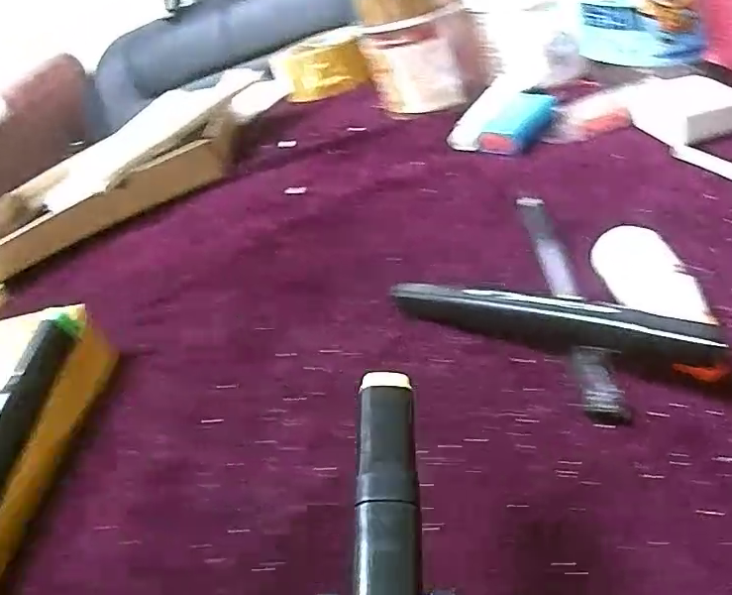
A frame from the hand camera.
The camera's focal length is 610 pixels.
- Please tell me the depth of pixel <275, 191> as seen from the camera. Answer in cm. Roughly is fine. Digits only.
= 45
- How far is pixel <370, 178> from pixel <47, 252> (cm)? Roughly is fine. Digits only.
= 31
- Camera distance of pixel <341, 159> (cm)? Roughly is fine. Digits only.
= 46
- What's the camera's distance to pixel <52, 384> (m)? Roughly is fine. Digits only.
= 0.30
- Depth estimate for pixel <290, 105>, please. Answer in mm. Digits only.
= 619
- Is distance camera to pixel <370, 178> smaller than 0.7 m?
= yes
